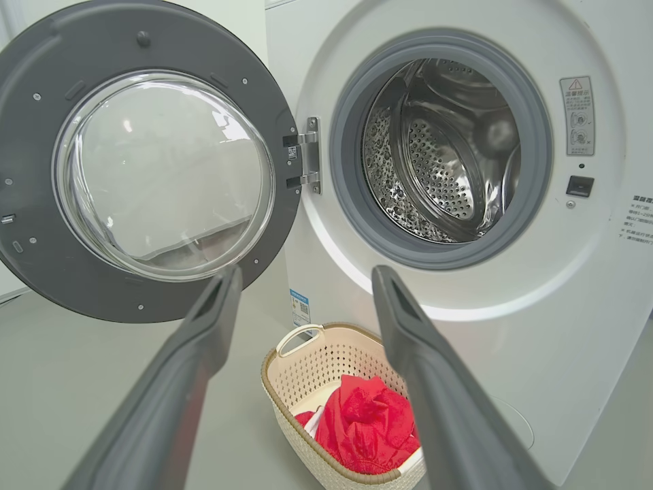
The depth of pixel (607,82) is 0.322 m.
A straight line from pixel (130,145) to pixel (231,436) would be 0.510 m long.
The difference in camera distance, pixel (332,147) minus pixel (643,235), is 0.226 m.
